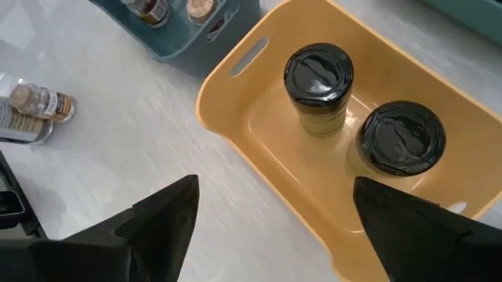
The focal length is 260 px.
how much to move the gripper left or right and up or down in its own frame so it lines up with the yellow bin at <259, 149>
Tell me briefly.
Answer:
It's 4 millimetres left and 44 millimetres down.
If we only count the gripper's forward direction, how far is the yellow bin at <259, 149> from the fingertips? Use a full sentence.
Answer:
Counting only the direction the gripper points, the yellow bin at <259, 149> is ahead of the jaw tips by 149 millimetres.
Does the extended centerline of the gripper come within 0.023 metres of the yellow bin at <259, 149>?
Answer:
No
